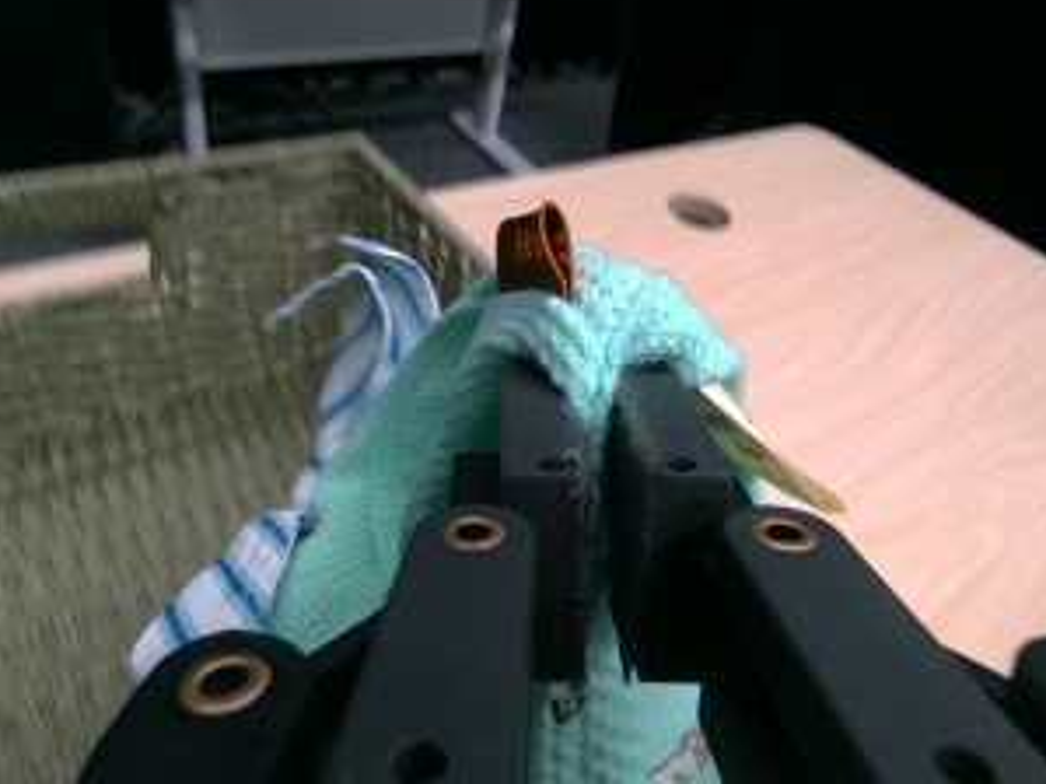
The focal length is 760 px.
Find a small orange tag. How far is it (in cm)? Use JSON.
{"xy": [536, 267], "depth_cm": 11.2}
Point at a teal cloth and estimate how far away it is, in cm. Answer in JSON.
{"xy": [631, 320], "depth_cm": 10.9}
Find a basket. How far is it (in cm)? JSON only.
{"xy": [33, 453], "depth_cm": 30.4}
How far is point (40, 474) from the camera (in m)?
0.298
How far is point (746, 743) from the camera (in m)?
0.068
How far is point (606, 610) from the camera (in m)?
0.093
